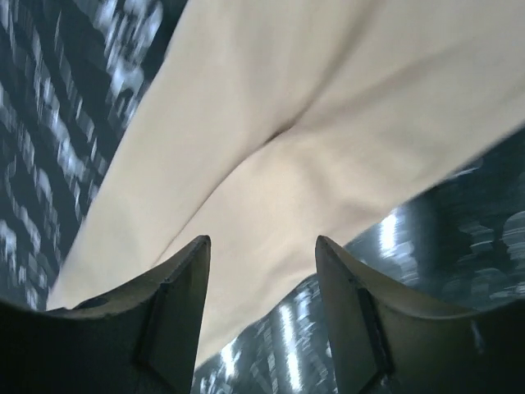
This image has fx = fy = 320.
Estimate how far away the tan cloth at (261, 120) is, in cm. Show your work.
Real size ≈ 21.6 cm
Endpoints: (183, 15), (349, 239)
Size in the image = sqrt((349 - 183)^2 + (239 - 15)^2) = 279 px
Distance = focal length * real size / size in the image = 320 * 21.6 / 279 = 24.8 cm
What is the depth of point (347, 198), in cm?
25.6
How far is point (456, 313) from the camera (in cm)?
6.4
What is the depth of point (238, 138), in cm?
26.1
